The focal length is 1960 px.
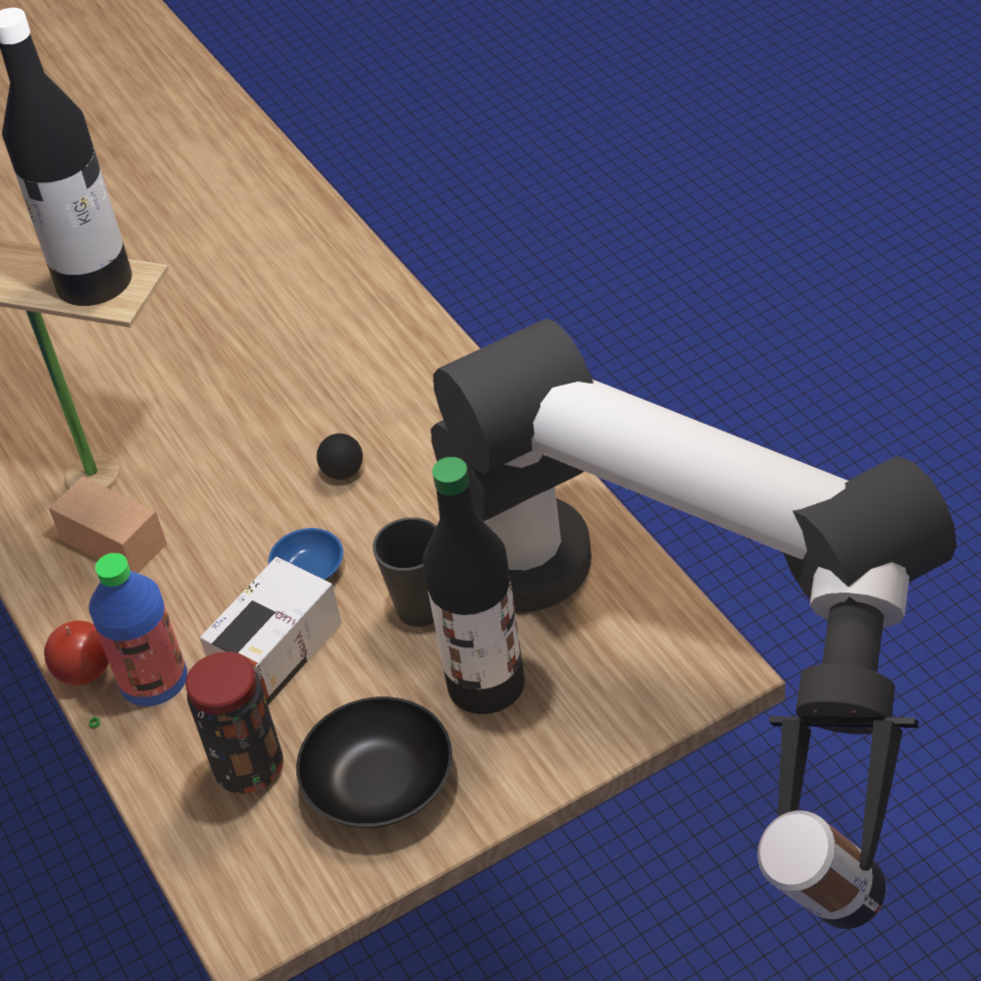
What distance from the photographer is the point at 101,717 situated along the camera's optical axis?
1.93 meters

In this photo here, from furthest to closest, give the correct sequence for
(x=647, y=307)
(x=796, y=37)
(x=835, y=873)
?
1. (x=796, y=37)
2. (x=647, y=307)
3. (x=835, y=873)

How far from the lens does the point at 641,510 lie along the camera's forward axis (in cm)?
297.3

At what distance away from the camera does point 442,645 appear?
1.83m

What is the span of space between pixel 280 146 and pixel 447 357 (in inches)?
18.88

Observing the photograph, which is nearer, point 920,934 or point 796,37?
point 920,934

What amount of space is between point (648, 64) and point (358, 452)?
1887 mm

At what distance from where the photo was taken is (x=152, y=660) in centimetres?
188.6

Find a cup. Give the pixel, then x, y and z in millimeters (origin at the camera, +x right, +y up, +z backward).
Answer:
(405, 567), at (-85, -77, -1970)

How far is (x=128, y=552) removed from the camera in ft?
6.64

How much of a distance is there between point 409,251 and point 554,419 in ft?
5.72

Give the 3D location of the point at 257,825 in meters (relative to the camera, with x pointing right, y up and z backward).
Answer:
(-0.216, -0.311, -1.822)

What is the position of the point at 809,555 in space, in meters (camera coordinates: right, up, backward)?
(0.278, -0.057, -1.712)

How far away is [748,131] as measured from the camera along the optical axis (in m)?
3.58

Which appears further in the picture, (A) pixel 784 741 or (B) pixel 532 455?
(B) pixel 532 455

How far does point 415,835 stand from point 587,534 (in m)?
0.37

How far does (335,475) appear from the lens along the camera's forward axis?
82.31 inches

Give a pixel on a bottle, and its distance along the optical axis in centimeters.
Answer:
(136, 634), 185.3 centimeters

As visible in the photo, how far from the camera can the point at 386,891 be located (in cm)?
175.9
